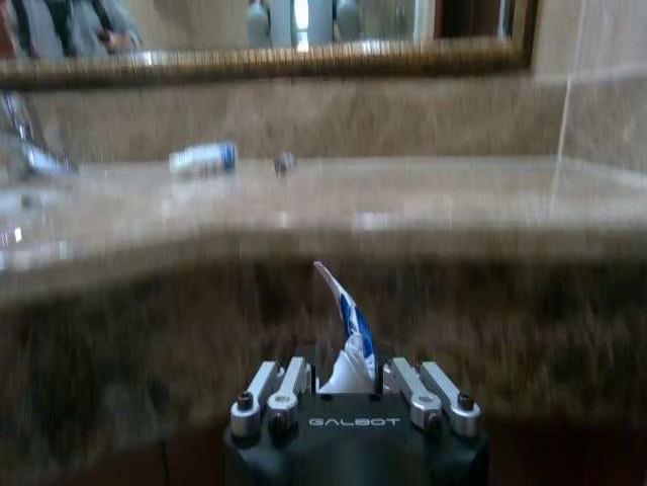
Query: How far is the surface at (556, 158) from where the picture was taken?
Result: 64.7 centimetres
